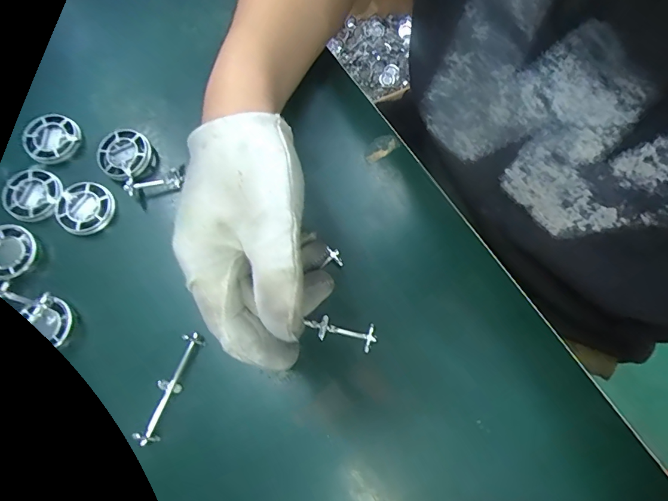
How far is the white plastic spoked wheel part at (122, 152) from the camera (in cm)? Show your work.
Edge pixels: (96, 156), (155, 156)
Real size ≈ 4.5 cm
Apparent size = 155 - 96 = 59 px
Focal length ≈ 420 px
Distance = focal length * real size / apparent size = 420 * 4.5 / 59 = 32.0 cm
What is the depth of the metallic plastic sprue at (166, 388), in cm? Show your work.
Edge pixels: (195, 332), (141, 446)
Real size ≈ 8.1 cm
Apparent size = sqrt((195 - 141)^2 + (446 - 332)^2) = 126 px
Distance = focal length * real size / apparent size = 420 * 8.1 / 126 = 27.0 cm
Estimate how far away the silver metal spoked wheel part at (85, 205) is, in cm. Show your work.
Edge pixels: (54, 209), (116, 209)
Real size ≈ 4.5 cm
Apparent size = 116 - 54 = 62 px
Distance = focal length * real size / apparent size = 420 * 4.5 / 62 = 30.5 cm
